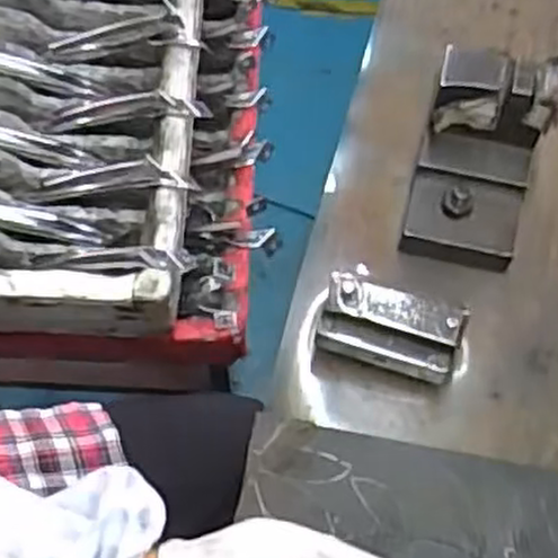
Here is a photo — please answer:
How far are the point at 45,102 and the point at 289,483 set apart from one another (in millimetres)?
417

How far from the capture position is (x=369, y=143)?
0.517m

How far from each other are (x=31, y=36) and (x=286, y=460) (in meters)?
0.463

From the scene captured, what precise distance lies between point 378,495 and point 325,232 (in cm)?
15.4

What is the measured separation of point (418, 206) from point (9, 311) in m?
0.320

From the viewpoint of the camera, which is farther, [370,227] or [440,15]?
[440,15]

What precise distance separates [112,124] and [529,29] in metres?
0.325

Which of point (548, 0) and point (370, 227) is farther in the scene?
point (548, 0)

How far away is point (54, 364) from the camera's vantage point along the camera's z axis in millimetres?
777

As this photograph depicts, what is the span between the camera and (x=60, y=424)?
1.773 ft

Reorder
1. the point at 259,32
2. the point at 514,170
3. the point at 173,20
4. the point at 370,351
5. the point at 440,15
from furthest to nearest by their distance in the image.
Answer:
the point at 259,32 → the point at 173,20 → the point at 440,15 → the point at 514,170 → the point at 370,351

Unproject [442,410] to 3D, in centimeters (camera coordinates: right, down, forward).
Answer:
(8.8, 7.1, 44.8)

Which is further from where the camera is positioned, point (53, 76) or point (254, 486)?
point (53, 76)

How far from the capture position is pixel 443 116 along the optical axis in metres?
0.471

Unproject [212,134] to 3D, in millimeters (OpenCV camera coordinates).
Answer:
(-65, -139, 826)

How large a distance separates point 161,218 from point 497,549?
0.348 metres

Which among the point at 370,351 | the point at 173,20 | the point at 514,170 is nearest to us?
the point at 370,351

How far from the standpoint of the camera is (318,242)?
0.488 meters

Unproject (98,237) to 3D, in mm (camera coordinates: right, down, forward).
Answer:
(-142, -32, 657)

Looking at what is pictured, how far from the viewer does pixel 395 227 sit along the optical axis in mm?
492

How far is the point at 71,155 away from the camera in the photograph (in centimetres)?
68.3

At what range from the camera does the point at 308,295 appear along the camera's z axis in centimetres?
47.3

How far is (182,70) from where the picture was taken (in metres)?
0.688
